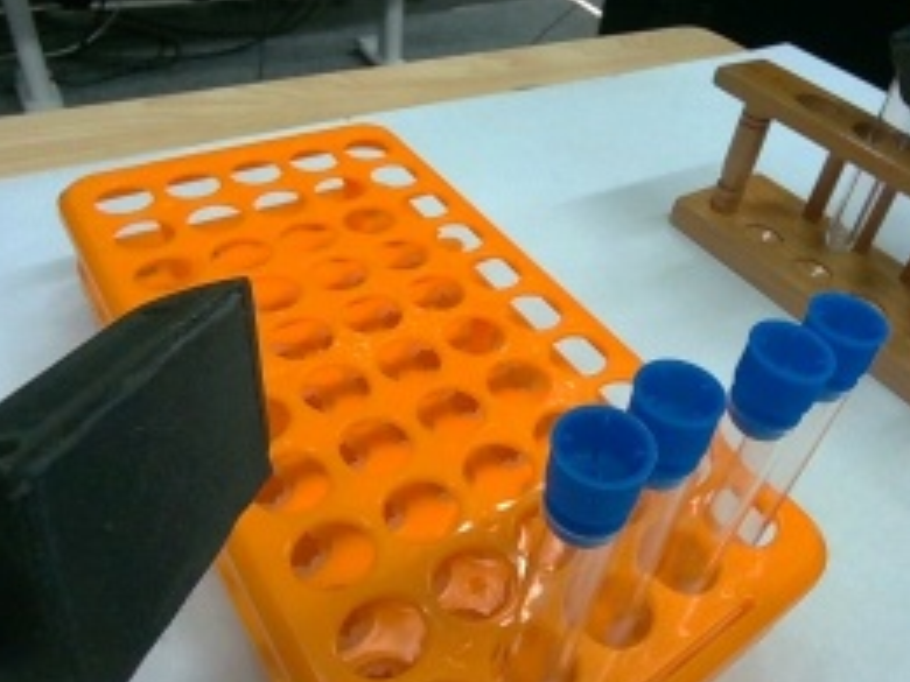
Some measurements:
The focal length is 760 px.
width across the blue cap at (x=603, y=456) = 14 millimetres.
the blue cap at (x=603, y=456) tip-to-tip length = 21 millimetres.
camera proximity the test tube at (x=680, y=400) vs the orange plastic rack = The test tube.
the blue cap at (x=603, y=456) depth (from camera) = 120 millimetres.
